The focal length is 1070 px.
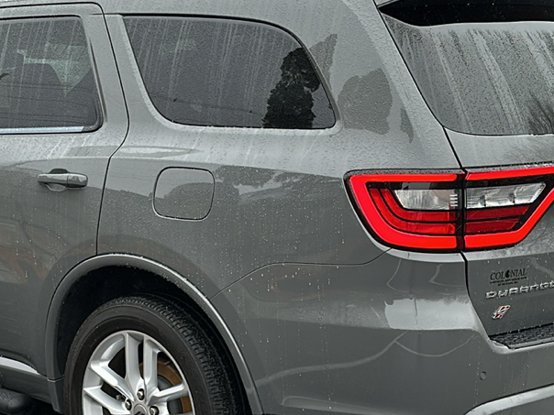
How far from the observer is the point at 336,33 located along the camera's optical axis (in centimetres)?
315

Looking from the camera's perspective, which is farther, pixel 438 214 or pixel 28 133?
pixel 28 133

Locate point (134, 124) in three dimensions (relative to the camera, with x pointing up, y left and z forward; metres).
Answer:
(0.27, 0.47, 3.51)

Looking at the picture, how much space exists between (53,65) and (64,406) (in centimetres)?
123

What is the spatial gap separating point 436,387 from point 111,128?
1403 mm

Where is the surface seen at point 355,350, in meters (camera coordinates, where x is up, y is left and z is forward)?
(-0.40, -0.22, 2.96)

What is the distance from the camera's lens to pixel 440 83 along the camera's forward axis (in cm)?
307

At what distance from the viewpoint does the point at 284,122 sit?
10.4 feet

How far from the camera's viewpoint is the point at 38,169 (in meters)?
3.69

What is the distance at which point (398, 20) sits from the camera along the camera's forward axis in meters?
3.16

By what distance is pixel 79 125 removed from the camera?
3.69 metres

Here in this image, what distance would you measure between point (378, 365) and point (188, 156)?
0.89 m

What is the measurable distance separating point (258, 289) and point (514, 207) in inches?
29.7

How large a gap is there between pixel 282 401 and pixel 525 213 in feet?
2.88

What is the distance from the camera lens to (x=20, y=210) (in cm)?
374

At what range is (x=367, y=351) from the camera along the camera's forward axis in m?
2.93

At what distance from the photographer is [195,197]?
324 centimetres

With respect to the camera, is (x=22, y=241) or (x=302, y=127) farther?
(x=22, y=241)

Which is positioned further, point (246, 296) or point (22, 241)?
point (22, 241)

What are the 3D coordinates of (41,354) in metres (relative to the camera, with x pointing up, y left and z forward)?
(-0.52, 0.84, 3.77)

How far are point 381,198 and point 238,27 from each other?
83 cm
